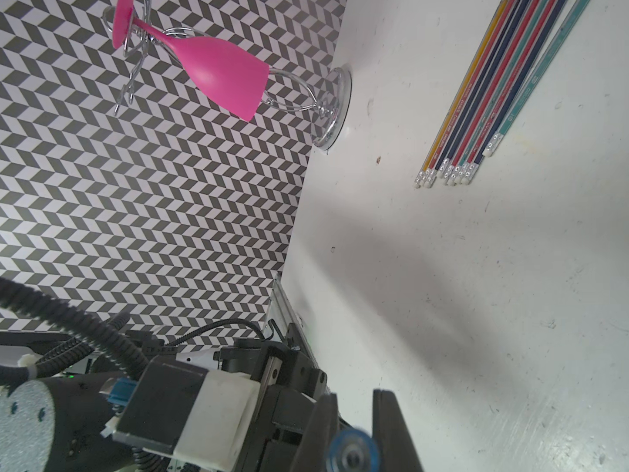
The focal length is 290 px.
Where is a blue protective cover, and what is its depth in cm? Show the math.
Location: (352, 461)
Edge pixels: (327, 454), (379, 467)
Apparent size = sqrt((379 - 327)^2 + (467 - 454)^2) = 54 px
True size ≈ 1.2 cm
Distance = focal length * true size / apparent size = 290 * 1.2 / 54 = 6.4 cm
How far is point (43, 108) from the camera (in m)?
0.501
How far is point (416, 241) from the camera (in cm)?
30.9
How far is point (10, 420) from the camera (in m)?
0.158
